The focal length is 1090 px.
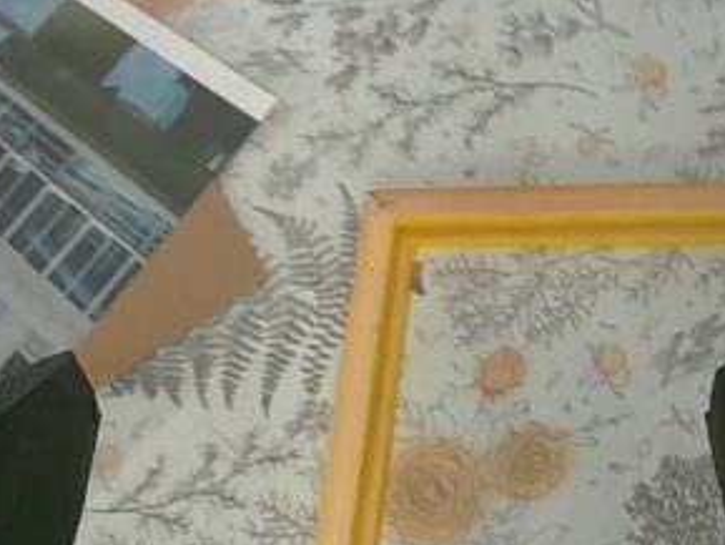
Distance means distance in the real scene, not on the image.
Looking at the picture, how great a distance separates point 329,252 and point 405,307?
48mm

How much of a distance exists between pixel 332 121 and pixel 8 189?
0.177 m

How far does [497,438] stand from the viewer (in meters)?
0.434

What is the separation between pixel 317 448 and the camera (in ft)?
1.507

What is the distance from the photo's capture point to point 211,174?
1.718 ft

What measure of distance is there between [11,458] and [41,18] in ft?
1.724

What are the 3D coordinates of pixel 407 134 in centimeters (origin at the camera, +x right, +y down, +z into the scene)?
(2.1, -6.4, 50.0)

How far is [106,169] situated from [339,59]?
0.424 feet

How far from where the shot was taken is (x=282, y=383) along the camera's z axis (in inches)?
18.73

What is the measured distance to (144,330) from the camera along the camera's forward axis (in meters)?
0.505

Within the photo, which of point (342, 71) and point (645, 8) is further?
point (342, 71)

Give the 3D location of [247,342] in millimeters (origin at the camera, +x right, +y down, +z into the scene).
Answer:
(-51, 31, 489)

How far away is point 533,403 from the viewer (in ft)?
1.423

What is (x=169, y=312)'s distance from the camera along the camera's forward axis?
50.4 cm

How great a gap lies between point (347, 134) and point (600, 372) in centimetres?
16.7

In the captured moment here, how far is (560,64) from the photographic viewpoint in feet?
1.591

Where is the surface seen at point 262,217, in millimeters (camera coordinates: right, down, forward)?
(-46, -26, 510)

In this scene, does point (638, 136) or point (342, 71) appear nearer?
point (638, 136)

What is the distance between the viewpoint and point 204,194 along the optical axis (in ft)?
1.712

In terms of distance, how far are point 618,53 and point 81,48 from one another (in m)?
0.285
